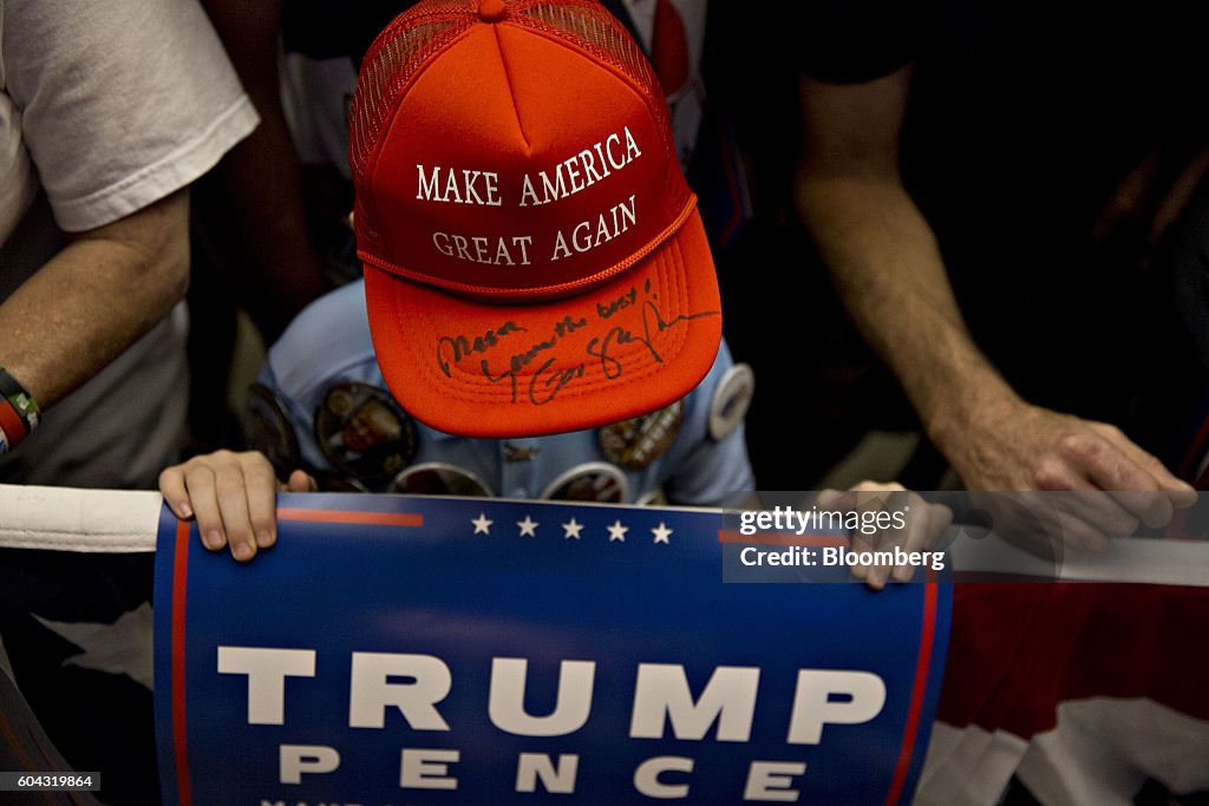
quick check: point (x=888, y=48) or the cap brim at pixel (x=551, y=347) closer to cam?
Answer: The cap brim at pixel (x=551, y=347)
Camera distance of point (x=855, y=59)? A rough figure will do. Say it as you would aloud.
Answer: One hundred fifteen centimetres
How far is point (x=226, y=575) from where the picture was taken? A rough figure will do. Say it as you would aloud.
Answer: Eighty-three centimetres
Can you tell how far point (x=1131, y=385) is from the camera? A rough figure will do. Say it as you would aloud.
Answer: One hundred fifteen centimetres
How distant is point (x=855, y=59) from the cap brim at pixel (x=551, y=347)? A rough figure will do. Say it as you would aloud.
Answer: Forty-one centimetres
